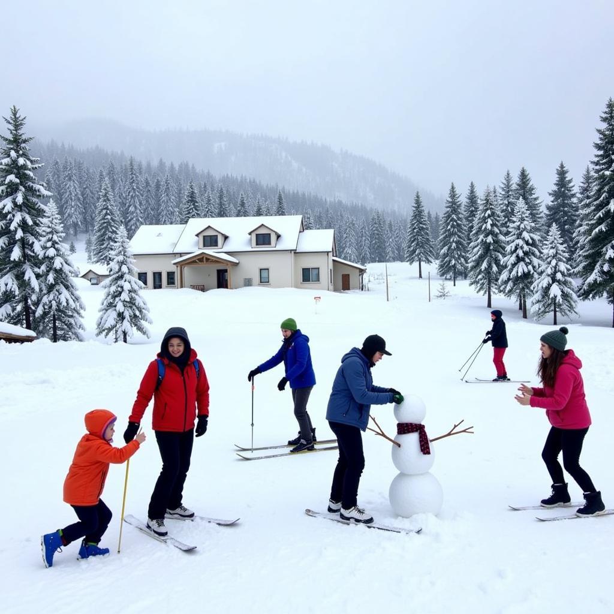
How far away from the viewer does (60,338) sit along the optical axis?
25.4m

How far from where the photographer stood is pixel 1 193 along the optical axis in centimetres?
2244

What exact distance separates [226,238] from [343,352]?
3061cm

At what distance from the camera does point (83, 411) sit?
10.3 m

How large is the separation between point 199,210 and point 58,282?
144 feet

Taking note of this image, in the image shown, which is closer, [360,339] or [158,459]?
[158,459]

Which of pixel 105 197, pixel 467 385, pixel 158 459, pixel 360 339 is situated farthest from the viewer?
pixel 105 197

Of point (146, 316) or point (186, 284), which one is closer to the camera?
point (146, 316)

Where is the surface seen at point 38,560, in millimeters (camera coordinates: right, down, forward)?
(-2466, 2333, 4258)

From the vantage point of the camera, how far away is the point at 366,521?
4.80m

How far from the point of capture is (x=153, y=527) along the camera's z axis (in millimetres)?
4715

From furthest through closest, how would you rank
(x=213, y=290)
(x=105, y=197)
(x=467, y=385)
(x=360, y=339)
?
1. (x=105, y=197)
2. (x=213, y=290)
3. (x=360, y=339)
4. (x=467, y=385)

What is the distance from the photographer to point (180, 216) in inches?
2842

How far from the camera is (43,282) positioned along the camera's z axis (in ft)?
78.8

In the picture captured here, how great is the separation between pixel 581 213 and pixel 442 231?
1117 inches

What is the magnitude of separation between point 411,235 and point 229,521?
210ft

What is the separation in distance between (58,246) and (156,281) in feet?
69.2

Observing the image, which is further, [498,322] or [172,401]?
[498,322]

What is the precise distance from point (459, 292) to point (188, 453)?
4907 cm

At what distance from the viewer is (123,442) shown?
8297 mm

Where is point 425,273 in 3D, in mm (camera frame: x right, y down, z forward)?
(18034, -5159, 70562)

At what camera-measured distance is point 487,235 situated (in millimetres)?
39781

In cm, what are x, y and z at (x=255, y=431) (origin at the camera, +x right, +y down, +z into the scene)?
(-102, 244, 909)
